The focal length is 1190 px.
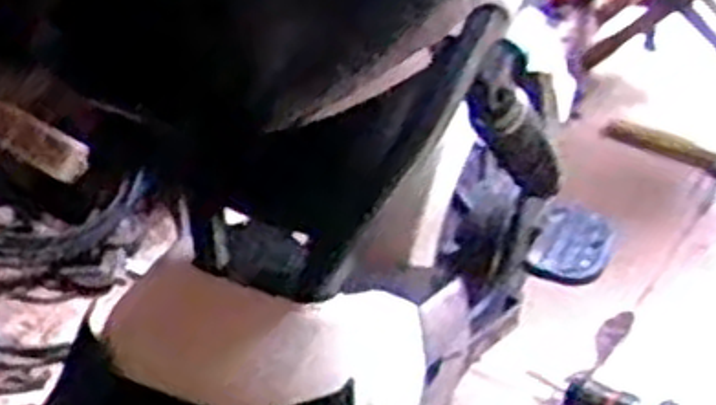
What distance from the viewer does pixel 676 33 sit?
1973 mm

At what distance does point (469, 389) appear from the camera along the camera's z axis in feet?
4.530

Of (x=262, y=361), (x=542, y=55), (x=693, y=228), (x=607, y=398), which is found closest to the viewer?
(x=262, y=361)

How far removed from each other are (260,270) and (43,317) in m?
0.673

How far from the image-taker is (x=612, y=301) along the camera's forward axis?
4.902 feet

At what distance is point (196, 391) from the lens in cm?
80.9

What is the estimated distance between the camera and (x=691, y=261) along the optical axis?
1.603m

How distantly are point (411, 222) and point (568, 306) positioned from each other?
0.492 metres

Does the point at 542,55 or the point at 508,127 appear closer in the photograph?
the point at 508,127

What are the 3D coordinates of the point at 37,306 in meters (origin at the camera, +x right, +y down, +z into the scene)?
(-0.404, 0.132, 1.518)

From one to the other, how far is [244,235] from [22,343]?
0.671m

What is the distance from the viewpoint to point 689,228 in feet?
5.395

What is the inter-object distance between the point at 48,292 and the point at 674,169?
911 millimetres

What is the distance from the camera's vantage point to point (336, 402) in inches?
32.08

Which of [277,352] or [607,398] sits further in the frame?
[607,398]

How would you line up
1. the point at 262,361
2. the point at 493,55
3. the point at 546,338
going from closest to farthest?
the point at 262,361, the point at 493,55, the point at 546,338

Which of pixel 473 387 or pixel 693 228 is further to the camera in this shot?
pixel 693 228

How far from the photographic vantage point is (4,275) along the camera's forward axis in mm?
1543

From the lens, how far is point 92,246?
1.574m

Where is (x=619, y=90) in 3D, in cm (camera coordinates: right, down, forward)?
(43.6, -18.6, 196.4)

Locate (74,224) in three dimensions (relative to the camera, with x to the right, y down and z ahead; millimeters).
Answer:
(-377, 29, 1597)

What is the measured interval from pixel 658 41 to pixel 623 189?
43.5 cm

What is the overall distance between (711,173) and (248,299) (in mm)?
1132
